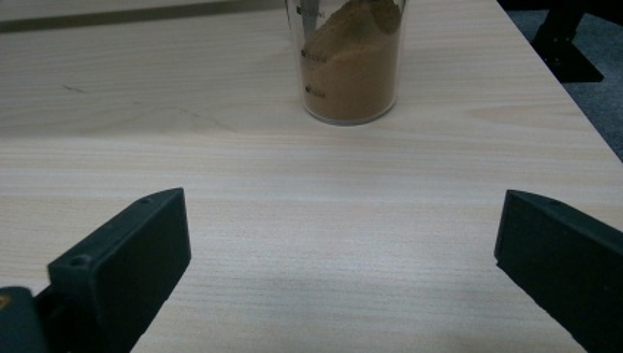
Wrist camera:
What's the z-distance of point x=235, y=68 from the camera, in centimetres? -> 28.6 centimetres
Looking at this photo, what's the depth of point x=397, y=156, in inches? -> 7.5 inches
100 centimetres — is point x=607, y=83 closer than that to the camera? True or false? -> False
